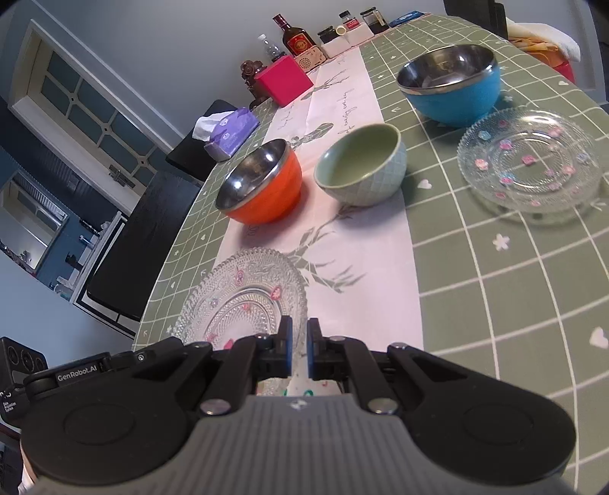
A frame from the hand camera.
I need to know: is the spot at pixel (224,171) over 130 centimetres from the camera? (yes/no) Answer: no
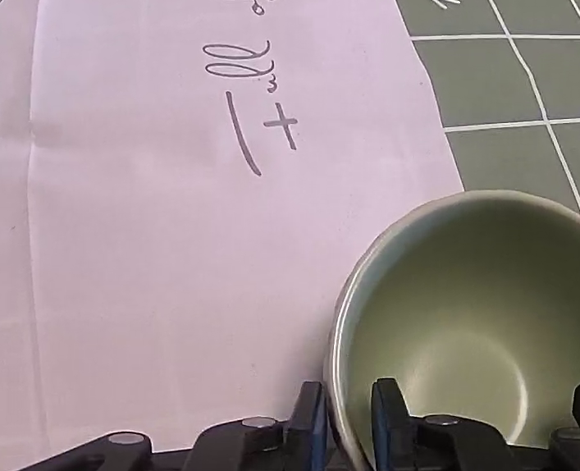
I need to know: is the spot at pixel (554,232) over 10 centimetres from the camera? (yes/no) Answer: yes
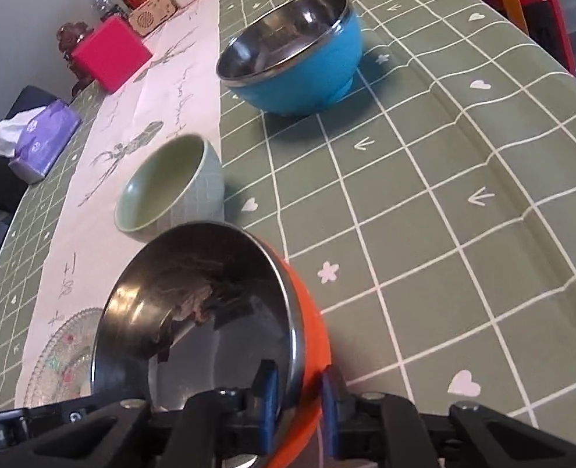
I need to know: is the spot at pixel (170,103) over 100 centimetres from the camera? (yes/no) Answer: no
